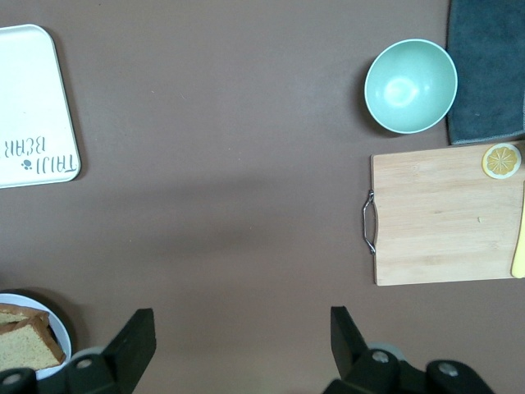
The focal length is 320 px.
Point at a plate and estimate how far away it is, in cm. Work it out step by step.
Location: (38, 152)
Endpoints: (40, 27), (40, 183)
Span in pixels = 183 - 27 = 156 px
Actual span ≈ 27.0 cm
Distance = focal length * actual span / span in pixels = 320 * 27.0 / 156 = 55.4 cm
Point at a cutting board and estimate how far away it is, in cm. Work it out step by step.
Location: (447, 219)
Endpoints: (445, 148), (453, 281)
Span in pixels = sqrt((453 - 445)^2 + (281 - 148)^2) = 133 px
Actual span ≈ 23.5 cm
Distance = focal length * actual span / span in pixels = 320 * 23.5 / 133 = 56.5 cm
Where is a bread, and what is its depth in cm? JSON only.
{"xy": [28, 345], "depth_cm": 59.2}
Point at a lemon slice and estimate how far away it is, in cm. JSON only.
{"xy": [502, 159], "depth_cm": 51.1}
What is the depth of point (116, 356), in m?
0.113
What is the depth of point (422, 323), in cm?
58.8
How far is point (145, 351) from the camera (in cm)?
13.8
